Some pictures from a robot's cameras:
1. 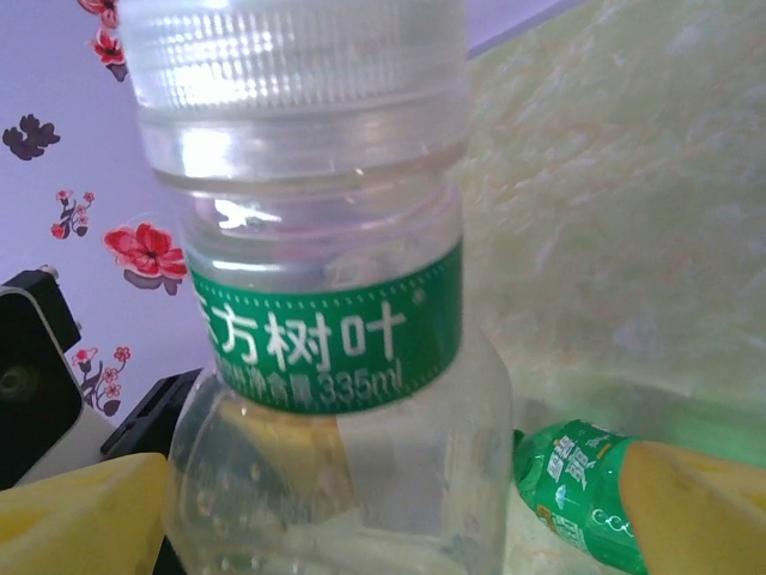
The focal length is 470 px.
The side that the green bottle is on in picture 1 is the right.
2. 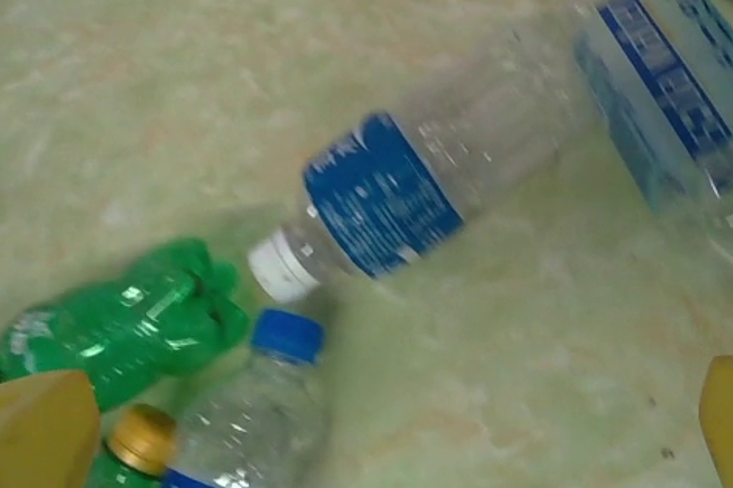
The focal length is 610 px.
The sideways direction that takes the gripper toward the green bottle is left.
